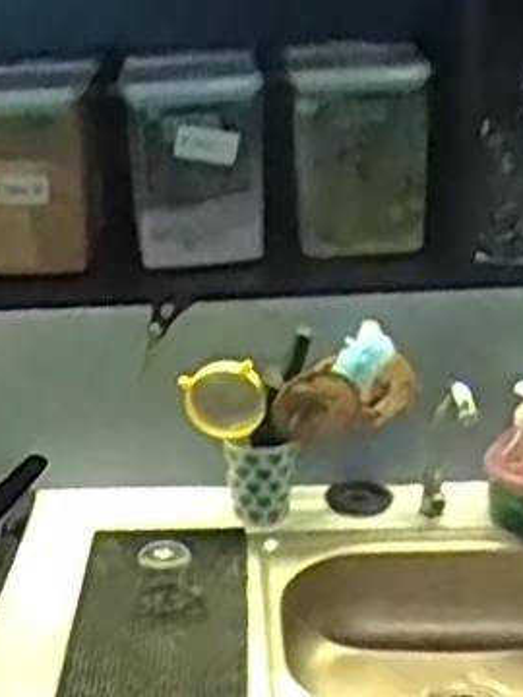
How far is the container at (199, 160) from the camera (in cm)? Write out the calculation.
Opposite edges: (191, 50), (190, 267)
Real span ≈ 24.6 cm
Span in pixels = √((191 - 190)² + (267 - 50)²) = 217 px
Focal length ≈ 1250 px
Depth = focal length × real span / span in pixels = 1250 × 24.6 / 217 = 141.7 cm
